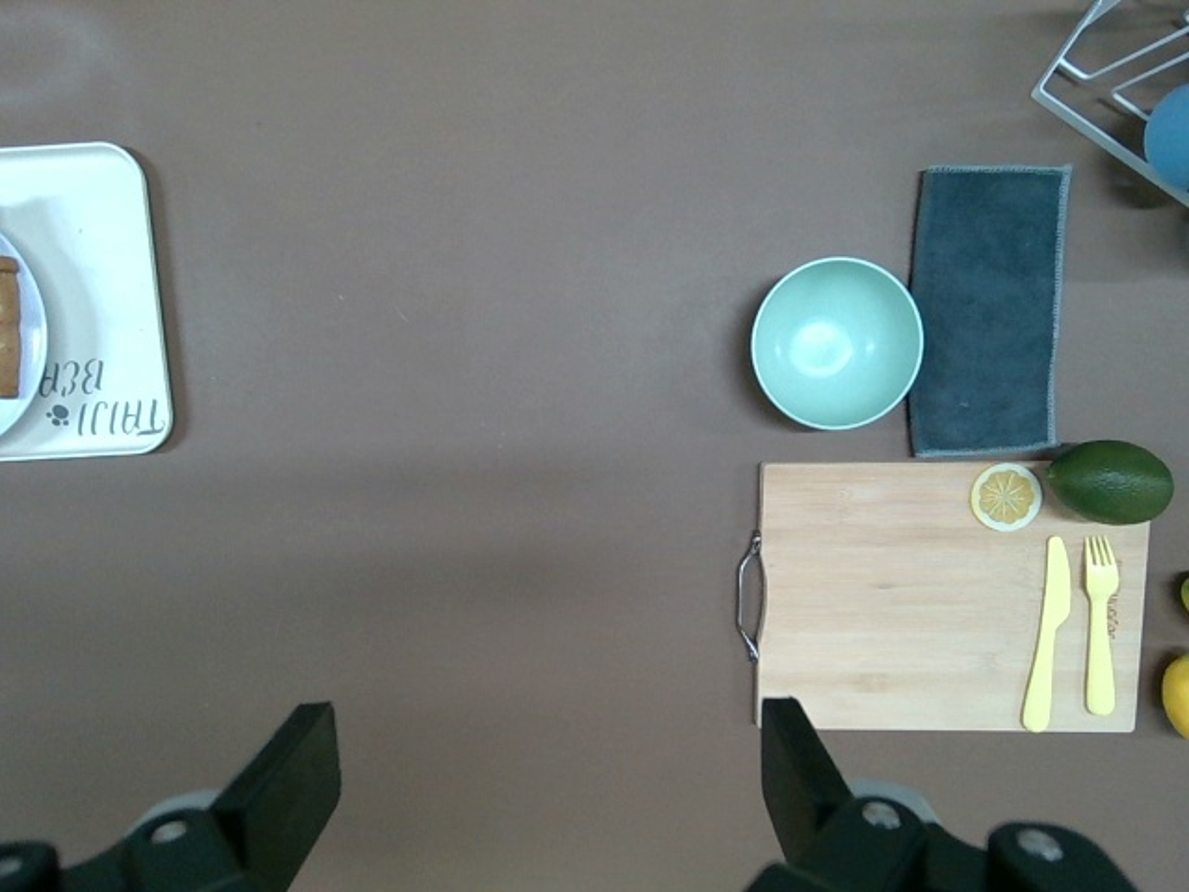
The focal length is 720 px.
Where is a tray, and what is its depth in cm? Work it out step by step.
Position in the image: (71, 199)
Edge pixels: (86, 144), (86, 456)
Size in pixels = 456 - 144 = 312 px
True size ≈ 26.9 cm
Distance from the camera = focal length · true size / size in pixels = 720 · 26.9 / 312 = 62.1 cm
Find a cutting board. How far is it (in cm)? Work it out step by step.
Position in the image: (901, 608)
Edge pixels: (767, 592), (1144, 599)
Size in pixels = √((1144 - 767)² + (599 - 592)²) = 377 px
True size ≈ 32.4 cm
Distance from the camera = focal length · true size / size in pixels = 720 · 32.4 / 377 = 61.9 cm
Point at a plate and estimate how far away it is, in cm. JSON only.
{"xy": [13, 407], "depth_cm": 63.1}
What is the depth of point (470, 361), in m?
0.62
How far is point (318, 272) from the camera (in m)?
0.61
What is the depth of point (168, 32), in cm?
59.8
